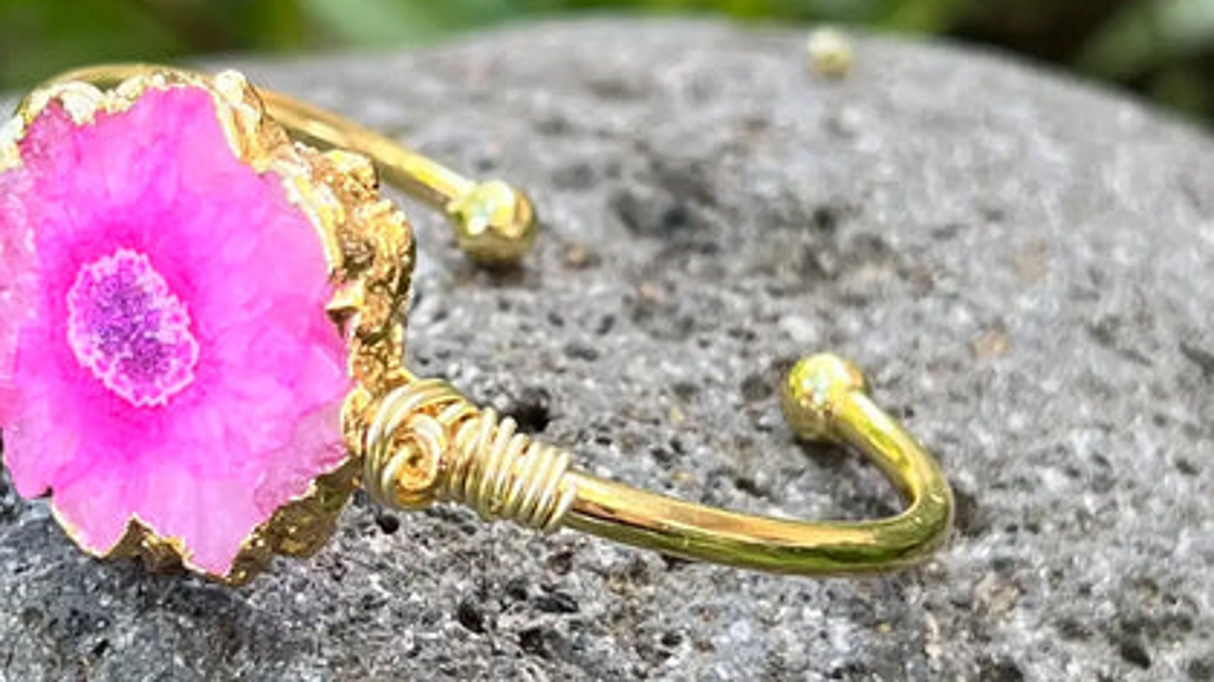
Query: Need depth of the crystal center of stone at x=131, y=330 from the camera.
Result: 180 mm.
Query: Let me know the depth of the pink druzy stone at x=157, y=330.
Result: 180 mm.
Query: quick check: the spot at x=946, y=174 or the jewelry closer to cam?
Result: The jewelry.
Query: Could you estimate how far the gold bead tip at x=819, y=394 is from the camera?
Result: 190 mm.
